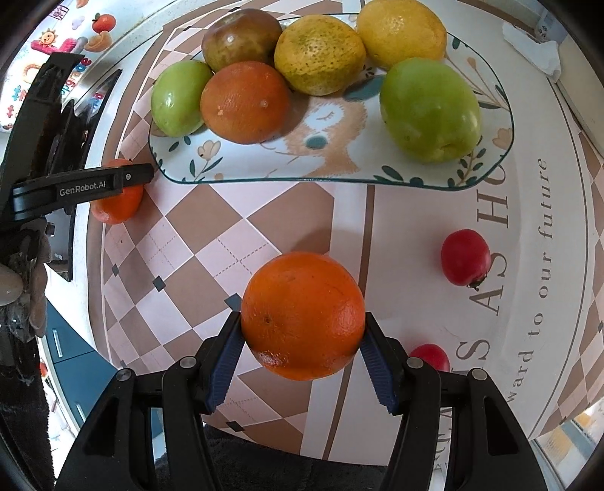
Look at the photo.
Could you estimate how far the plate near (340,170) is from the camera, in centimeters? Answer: 11.7 cm
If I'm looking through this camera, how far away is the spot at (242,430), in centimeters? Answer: 16.3 cm
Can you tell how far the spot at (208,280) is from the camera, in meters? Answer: 0.166 m
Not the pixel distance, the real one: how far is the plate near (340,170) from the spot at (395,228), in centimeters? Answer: 4.9 cm
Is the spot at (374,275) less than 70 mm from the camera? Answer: No
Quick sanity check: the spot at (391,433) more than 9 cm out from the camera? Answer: Yes
